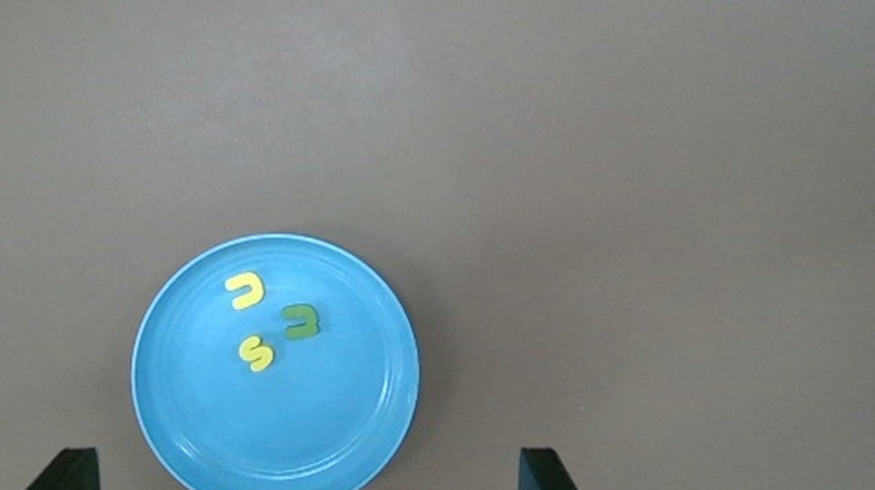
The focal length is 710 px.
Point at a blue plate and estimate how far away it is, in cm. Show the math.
Pixel: (275, 368)
Edges: (132, 374), (418, 374)
Size in pixels = 418 - 132 = 286 px
True size ~ 19.7 cm
Distance from the camera = focal length * true size / size in pixels = 710 * 19.7 / 286 = 48.9 cm
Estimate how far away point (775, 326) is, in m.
0.53
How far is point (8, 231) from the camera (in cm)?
49.7
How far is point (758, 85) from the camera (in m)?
0.53
